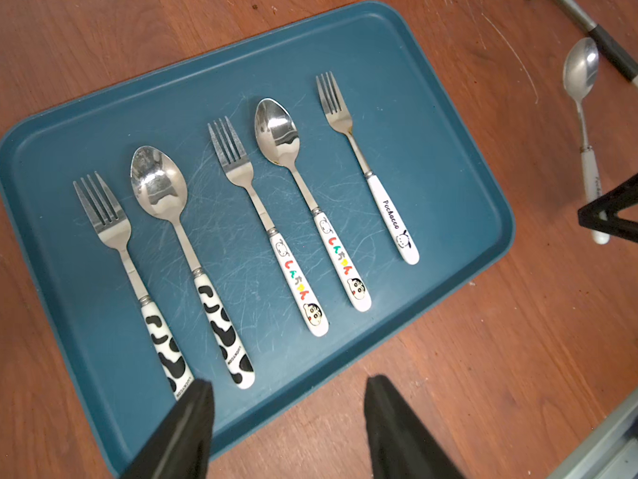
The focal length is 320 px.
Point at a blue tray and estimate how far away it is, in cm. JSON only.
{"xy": [434, 111], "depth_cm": 31.8}
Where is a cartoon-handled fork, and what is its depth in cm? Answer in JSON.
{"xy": [267, 229], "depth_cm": 25.7}
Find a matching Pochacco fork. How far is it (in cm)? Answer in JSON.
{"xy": [378, 190], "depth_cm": 28.0}
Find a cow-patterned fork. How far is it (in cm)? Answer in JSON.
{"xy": [119, 243], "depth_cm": 23.7}
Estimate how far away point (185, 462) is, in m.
0.07
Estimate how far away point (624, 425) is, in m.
0.29
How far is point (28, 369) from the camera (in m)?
0.22
